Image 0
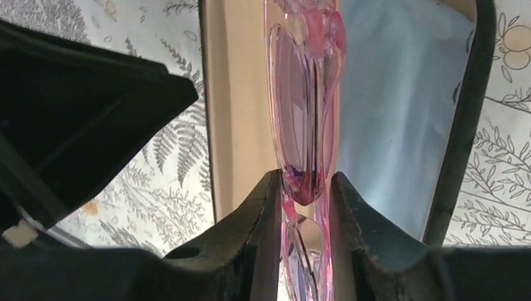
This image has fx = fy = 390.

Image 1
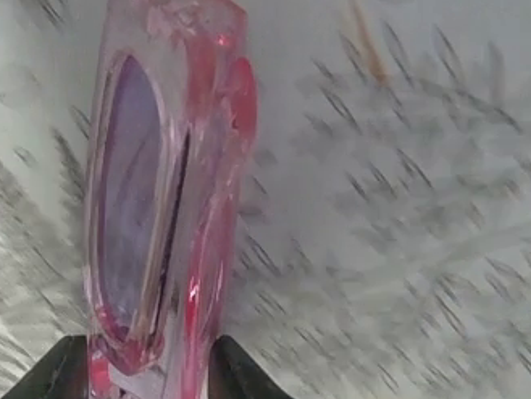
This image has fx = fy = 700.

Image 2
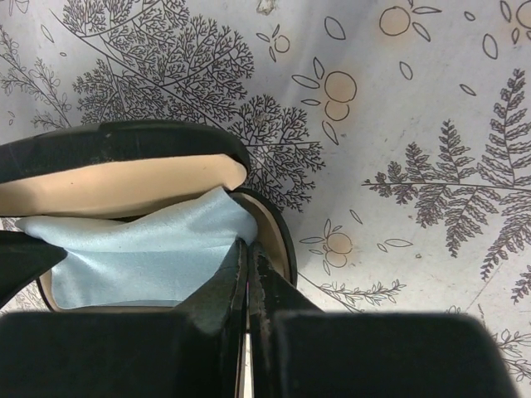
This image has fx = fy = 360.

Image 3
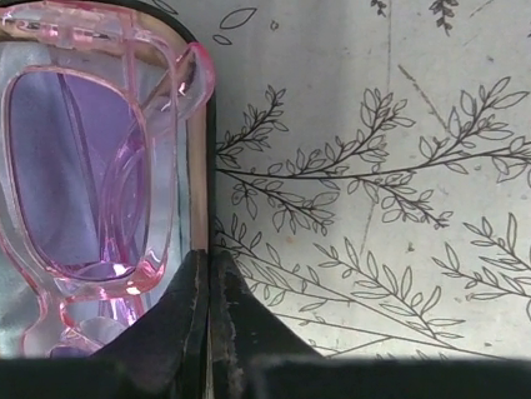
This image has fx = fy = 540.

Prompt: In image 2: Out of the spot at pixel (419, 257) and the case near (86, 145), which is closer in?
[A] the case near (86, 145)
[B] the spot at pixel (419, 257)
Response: A

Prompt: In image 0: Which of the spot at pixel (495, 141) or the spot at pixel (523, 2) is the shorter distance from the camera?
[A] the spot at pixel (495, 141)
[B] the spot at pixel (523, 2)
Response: B

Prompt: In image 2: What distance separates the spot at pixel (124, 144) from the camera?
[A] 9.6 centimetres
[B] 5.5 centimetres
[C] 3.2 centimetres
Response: A

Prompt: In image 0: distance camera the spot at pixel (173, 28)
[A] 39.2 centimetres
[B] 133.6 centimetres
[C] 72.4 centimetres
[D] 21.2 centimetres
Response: D

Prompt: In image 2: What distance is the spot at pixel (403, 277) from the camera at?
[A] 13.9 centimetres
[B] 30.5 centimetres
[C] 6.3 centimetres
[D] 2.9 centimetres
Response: A

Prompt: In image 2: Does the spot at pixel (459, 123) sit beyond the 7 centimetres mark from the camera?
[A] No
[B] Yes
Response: B

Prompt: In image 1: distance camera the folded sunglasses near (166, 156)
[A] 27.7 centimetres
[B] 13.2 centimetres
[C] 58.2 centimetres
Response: B

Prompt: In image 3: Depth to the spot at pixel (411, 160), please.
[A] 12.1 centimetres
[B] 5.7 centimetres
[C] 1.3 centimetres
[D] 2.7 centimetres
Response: A

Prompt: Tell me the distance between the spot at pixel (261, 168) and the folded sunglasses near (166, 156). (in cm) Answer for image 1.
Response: 1.8 centimetres.

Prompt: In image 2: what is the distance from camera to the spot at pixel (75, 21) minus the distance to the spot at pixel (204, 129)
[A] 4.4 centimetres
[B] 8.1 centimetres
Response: A

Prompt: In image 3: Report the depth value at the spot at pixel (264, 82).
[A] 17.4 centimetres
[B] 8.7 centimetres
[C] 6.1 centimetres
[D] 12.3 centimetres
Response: D

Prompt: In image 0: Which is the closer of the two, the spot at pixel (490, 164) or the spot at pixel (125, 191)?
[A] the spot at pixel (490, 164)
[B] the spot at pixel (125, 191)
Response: A

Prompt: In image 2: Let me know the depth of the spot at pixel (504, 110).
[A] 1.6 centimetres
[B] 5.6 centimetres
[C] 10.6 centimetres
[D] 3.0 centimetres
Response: C

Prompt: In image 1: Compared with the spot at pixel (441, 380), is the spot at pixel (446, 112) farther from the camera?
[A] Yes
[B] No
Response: B

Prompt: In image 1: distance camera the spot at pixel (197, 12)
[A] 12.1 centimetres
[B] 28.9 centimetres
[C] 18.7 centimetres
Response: A

